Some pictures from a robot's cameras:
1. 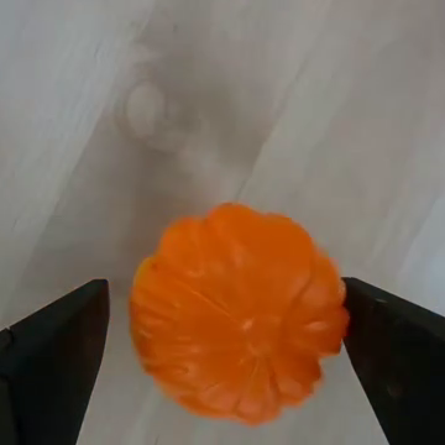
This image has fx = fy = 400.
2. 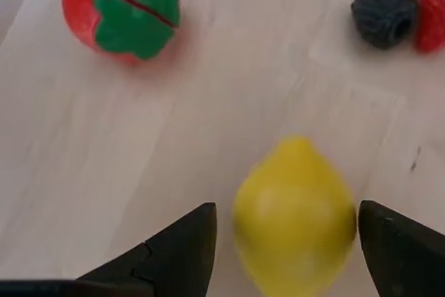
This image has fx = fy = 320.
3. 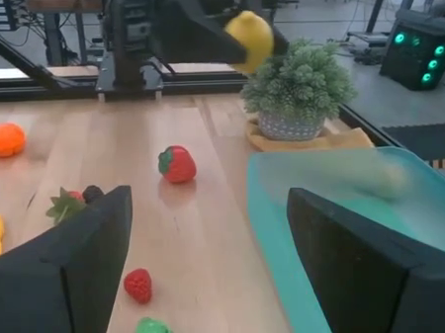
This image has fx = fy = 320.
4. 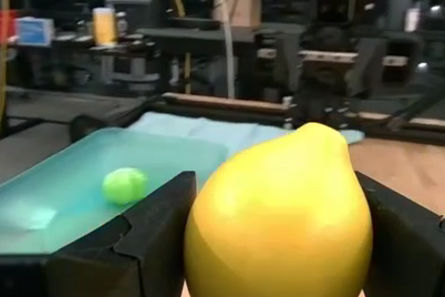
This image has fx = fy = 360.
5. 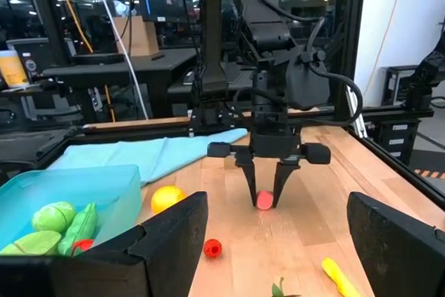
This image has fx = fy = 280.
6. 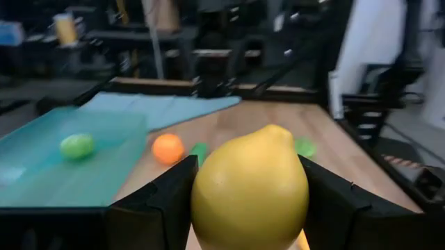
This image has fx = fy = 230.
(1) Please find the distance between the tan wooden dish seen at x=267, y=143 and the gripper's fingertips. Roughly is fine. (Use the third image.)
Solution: The gap between the jaw tips and the tan wooden dish seen at x=267, y=143 is about 368 millimetres.
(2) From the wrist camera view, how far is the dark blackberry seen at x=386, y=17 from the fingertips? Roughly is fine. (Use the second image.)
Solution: The gap between the jaw tips and the dark blackberry seen at x=386, y=17 is about 91 millimetres.
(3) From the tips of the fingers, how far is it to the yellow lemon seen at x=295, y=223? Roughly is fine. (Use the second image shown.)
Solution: The distance separating the yellow lemon seen at x=295, y=223 from the fingertips is 11 millimetres.
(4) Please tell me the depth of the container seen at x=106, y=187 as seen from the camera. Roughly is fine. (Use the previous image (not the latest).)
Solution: In camera coordinates, the container seen at x=106, y=187 has a depth of 451 millimetres.
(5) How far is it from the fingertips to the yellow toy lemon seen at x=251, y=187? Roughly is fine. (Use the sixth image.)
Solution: The Euclidean distance from the gripper fingertips to the yellow toy lemon seen at x=251, y=187 is 38 millimetres.
